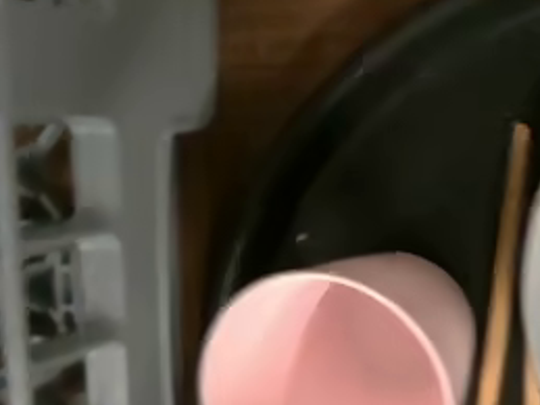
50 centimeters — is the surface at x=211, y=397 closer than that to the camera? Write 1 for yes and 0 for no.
1
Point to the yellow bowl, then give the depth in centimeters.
Not in frame
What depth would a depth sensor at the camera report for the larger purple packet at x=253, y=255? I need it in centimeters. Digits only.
Larger purple packet not found
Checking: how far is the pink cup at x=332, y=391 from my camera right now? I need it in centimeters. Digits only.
24.1
